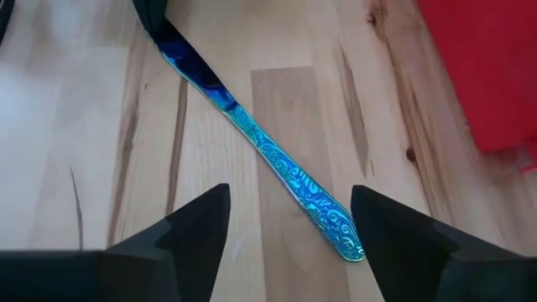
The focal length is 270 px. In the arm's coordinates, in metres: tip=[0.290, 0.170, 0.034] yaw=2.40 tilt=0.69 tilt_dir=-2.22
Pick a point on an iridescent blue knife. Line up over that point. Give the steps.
Iridescent blue knife: at (329, 214)
Spot straight below the gripper: (291, 210)
Offset right in the picture ≈ 0.020 m
Offset up in the picture ≈ -0.003 m
Picture right, in the arm's axes = (cos(yaw), sin(yaw)) = (cos(2.40), sin(2.40)) = (-0.737, 0.675)
Picture up, in the arm's axes = (-sin(yaw), cos(yaw)) = (-0.675, -0.737)
Move = offset right * picture right + offset up * picture up = 0.020 * (-0.737, 0.675) + (-0.003) * (-0.675, -0.737) = (-0.013, 0.016) m
Target = tip + move = (0.290, 0.170) + (-0.013, 0.016) = (0.277, 0.186) m
Length of the move = sqrt((-0.013)^2 + 0.016^2) = 0.021 m
Lined up before moving (within 0.02 m)? 0.021 >= 0.02, so no
